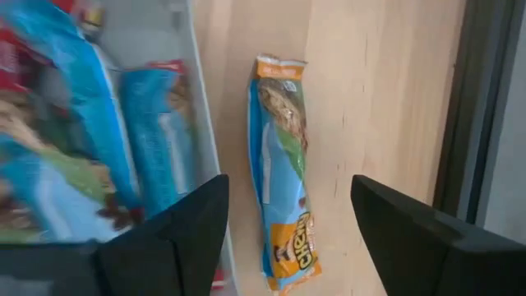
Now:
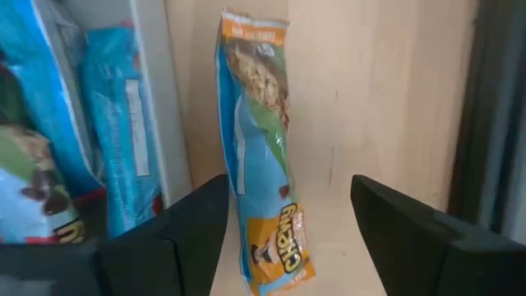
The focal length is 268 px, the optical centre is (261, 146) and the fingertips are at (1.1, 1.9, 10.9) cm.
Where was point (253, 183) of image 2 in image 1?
[276, 195]
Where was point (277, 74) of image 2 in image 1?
[299, 107]
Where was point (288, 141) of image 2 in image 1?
[307, 162]
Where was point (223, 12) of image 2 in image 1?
[258, 56]
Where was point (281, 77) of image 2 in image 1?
[302, 109]
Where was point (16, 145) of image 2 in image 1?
[90, 173]
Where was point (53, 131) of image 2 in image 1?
[107, 160]
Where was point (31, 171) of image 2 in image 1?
[103, 194]
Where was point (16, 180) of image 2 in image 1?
[92, 202]
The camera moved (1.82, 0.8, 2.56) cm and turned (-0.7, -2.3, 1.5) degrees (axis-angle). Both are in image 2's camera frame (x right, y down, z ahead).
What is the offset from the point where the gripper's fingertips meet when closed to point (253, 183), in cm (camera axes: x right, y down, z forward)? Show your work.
Same point in image 1: (276, 195)
Lens distortion: small
Without the rotation = (276, 195) rotated by (0.7, 2.3, -1.5) degrees = (288, 191)
Disparity in x = 288 - 253 = 35 px
Pixels from centre = 288 - 261 = 27 px
Depth = (focal length * move right - pixels from centre * move ahead) / disparity = (268 * 1.82 - 27 * 2.56) / 35 = (487.76 - 69.12) / 35 = 418.64 / 35 = 12.0 cm
Right of the camera = (x - centre x) * depth / focal length = (253 - 261) * 12.0 / 268 = -0.4 cm
Down from the camera = (y - centre y) * depth / focal length = (183 - 146) * 12.0 / 268 = 1.7 cm
From the fingertips = (right, down, depth) - fingertips = (-0.4, 1.7, 12.0) - (1.1, 1.9, 10.9) = (-1.5, -0.2, 1.1) cm
Is that point where the fingertips would close? maybe
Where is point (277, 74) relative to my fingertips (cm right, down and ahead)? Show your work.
Same point in image 1: (299, 107)
Lens distortion: small
Without the rotation = (299, 107) rotated by (0.7, 2.3, -1.5) degrees = (309, 102)
Disparity in x = 309 - 277 = 32 px
Pixels from centre = 309 - 261 = 48 px
Depth = (focal length * move right - pixels from centre * move ahead) / disparity = (268 * 1.82 - 48 * 2.56) / 32 = (487.76 - 122.88) / 32 = 364.88 / 32 = 11.4 cm
Right of the camera = (x - centre x) * depth / focal length = (277 - 261) * 11.4 / 268 = 0.7 cm
Down from the camera = (y - centre y) * depth / focal length = (74 - 146) * 11.4 / 268 = -3.1 cm
From the fingertips = (right, down, depth) - fingertips = (0.7, -3.1, 11.4) - (1.1, 1.9, 10.9) = (-0.4, -5.0, 0.5) cm
Is that point where the fingertips would close? no
